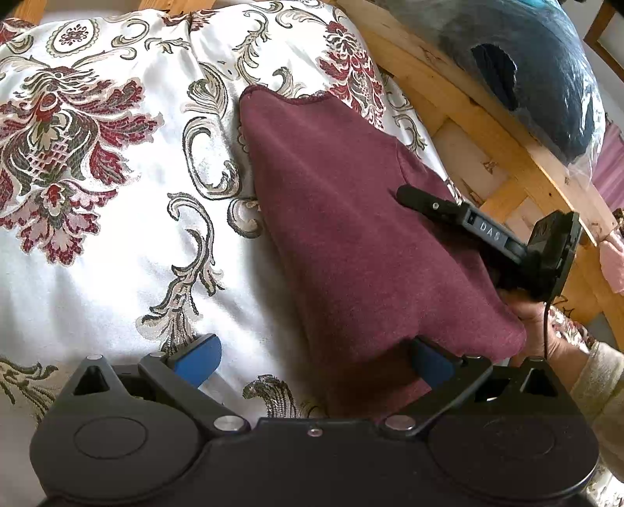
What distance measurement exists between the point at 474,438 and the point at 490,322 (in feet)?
0.457

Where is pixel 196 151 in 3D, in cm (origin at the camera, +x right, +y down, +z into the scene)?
(-8.7, -8.6, 18.8)

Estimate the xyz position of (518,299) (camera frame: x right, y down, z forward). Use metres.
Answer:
(0.186, 0.028, 0.218)

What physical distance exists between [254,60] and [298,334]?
29.2 cm

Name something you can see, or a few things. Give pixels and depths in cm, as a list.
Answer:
- folded maroon garment (351, 234): 16.7 cm

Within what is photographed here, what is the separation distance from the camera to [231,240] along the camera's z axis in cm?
18.5

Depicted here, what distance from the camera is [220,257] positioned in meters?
0.176

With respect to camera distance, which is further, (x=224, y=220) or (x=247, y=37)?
(x=247, y=37)

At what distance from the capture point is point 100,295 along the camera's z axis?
0.121m

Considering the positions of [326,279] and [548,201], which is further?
[548,201]

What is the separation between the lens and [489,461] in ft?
0.135

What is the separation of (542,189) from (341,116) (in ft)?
1.157

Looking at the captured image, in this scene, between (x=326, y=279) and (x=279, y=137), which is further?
(x=279, y=137)

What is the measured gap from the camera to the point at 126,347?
11.7cm

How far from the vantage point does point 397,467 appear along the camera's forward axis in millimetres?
46

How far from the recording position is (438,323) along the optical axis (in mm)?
156

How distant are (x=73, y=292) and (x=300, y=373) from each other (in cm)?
14.0

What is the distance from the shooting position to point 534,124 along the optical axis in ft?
0.954
